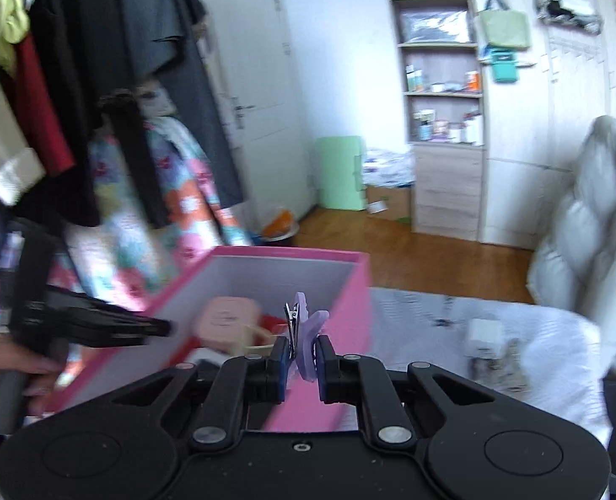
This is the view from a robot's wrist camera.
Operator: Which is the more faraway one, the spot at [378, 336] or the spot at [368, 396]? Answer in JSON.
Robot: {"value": "spot at [378, 336]"}
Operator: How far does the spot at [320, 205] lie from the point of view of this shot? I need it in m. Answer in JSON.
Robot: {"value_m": 2.603}
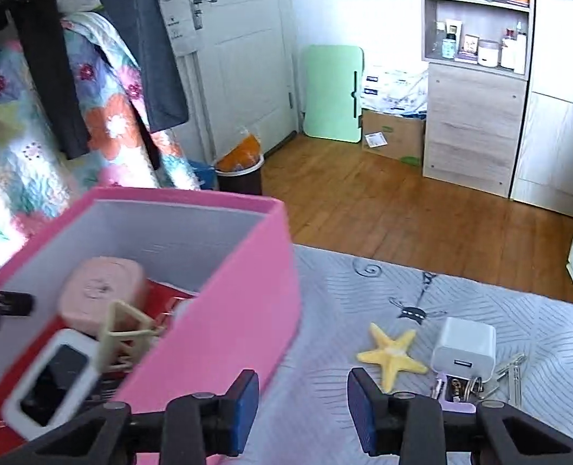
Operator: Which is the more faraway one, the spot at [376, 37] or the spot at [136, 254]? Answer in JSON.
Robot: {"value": "spot at [376, 37]"}
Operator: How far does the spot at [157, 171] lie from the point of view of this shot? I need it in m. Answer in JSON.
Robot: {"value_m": 1.196}
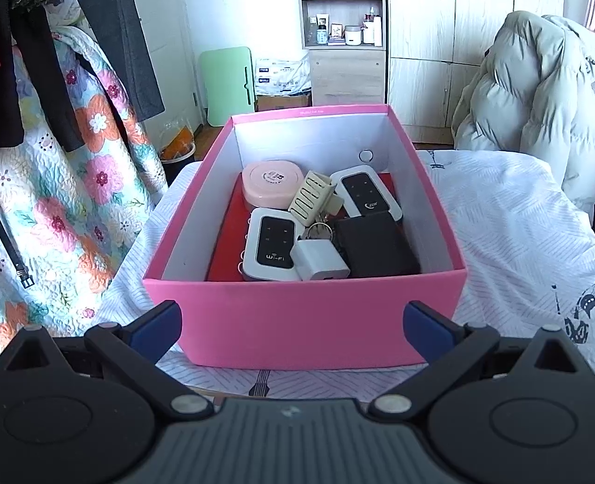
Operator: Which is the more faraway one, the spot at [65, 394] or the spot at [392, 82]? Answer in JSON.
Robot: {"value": "spot at [392, 82]"}
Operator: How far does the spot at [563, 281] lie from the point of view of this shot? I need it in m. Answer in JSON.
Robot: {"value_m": 0.284}
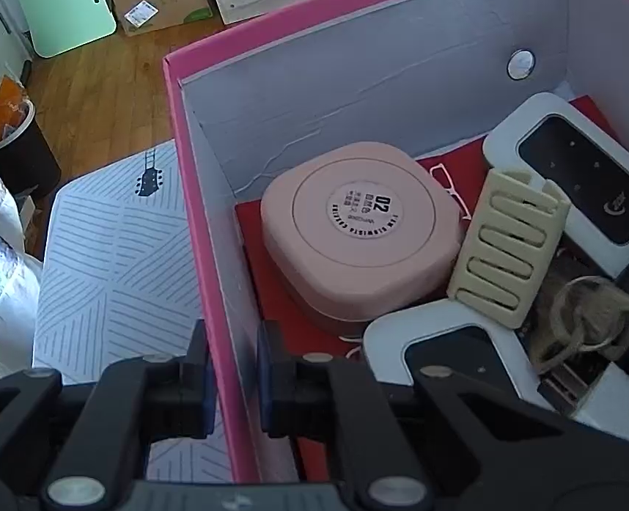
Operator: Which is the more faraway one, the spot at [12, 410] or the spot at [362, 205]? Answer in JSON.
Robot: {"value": "spot at [362, 205]"}
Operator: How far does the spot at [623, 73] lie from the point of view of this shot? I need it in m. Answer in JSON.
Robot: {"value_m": 0.221}
